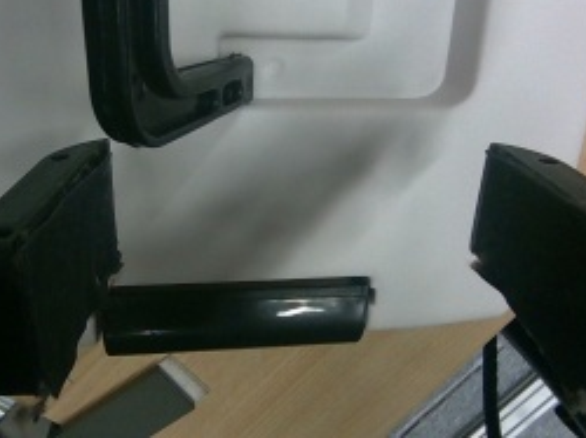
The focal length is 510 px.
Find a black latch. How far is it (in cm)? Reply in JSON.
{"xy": [240, 317], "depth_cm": 12.8}
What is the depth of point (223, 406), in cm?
17.1
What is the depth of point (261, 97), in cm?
11.8
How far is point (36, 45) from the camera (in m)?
0.106
